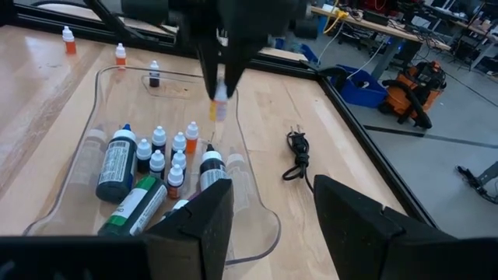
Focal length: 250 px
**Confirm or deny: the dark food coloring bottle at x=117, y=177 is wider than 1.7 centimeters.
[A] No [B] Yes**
B

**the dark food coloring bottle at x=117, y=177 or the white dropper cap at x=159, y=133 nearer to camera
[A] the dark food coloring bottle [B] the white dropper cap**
A

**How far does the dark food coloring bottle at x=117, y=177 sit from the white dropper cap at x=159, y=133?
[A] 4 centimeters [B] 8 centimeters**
B

